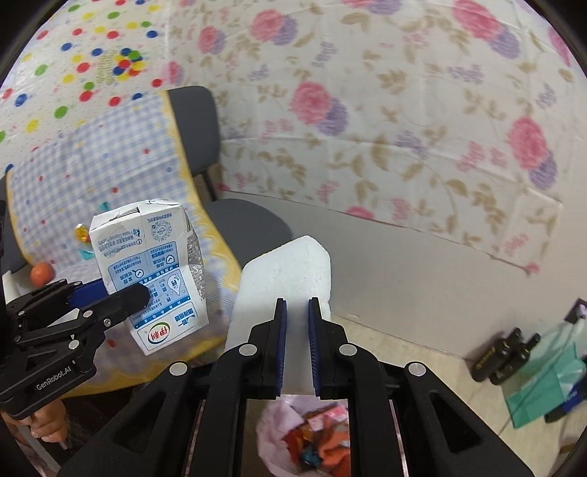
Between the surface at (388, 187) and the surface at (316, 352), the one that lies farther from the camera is the surface at (388, 187).
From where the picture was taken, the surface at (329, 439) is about 12.8 inches away.
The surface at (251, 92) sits 20.0 inches from the camera.
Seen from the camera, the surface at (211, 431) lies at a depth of 1.6 inches.
